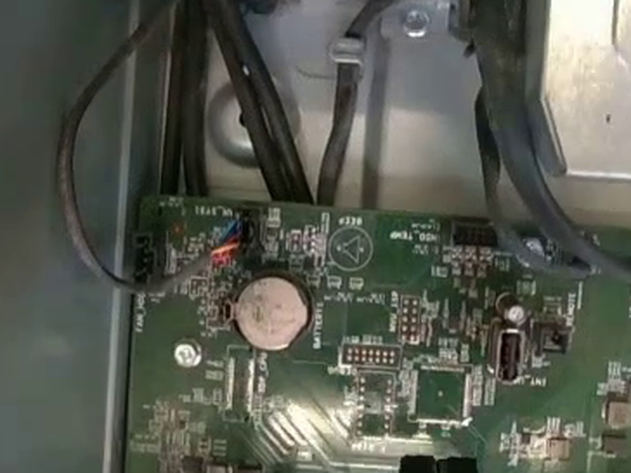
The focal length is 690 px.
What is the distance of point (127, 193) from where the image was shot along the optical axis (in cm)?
19.4

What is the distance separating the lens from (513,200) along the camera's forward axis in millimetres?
193

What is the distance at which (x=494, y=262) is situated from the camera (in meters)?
0.19

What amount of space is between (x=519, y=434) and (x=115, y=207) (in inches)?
5.04

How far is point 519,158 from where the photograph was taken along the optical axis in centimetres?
12.3

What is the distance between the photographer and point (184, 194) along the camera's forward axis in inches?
8.42

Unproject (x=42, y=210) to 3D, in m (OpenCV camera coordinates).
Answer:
(-0.058, -0.006, 0.154)

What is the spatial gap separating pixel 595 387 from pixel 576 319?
0.066 feet

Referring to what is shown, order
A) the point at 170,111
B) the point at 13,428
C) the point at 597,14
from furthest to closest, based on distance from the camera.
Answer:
the point at 170,111 > the point at 13,428 > the point at 597,14

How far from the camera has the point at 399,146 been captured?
206 mm

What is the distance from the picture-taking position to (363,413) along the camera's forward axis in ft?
0.65

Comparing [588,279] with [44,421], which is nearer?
[44,421]

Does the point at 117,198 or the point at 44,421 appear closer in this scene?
the point at 44,421

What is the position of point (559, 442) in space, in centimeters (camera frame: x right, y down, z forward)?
(6.9, 5.9, 19.0)

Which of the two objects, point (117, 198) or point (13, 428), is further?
point (117, 198)

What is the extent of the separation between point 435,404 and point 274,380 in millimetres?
46

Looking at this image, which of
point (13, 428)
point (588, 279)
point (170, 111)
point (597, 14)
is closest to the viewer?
point (597, 14)

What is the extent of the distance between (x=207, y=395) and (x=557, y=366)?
0.10m

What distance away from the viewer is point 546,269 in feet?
0.62

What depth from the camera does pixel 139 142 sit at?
19.9cm

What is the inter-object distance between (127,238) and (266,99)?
55mm

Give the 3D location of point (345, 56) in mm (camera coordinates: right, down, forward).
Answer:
(9, -53, 202)

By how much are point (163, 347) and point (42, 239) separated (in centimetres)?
5.8
